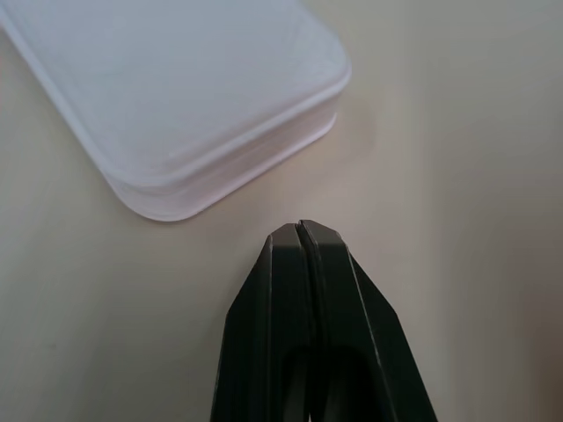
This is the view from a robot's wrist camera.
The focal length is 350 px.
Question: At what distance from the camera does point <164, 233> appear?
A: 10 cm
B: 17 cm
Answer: A: 10 cm

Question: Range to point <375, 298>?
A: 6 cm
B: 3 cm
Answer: A: 6 cm

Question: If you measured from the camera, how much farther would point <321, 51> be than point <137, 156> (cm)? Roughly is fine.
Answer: 2 cm

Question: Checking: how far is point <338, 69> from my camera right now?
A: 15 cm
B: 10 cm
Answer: B: 10 cm

